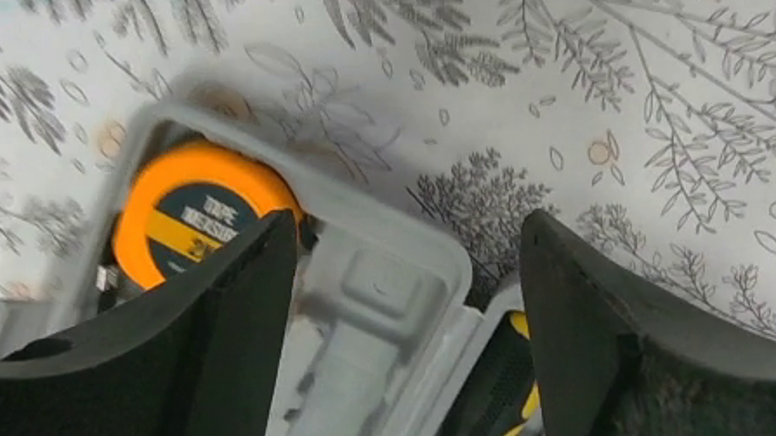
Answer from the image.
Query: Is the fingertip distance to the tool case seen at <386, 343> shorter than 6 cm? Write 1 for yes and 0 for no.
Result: 0
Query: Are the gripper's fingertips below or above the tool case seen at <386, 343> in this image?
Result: In the image, the gripper's fingertips are above the tool case seen at <386, 343>.
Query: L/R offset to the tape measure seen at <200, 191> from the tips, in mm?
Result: The side offset from the fingertips to the tape measure seen at <200, 191> works out to 65 mm to the left.
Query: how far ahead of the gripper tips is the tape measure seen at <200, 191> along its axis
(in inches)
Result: The forward distance from the fingertips along the gripper's pointing direction to the tape measure seen at <200, 191> is 1.7 in.
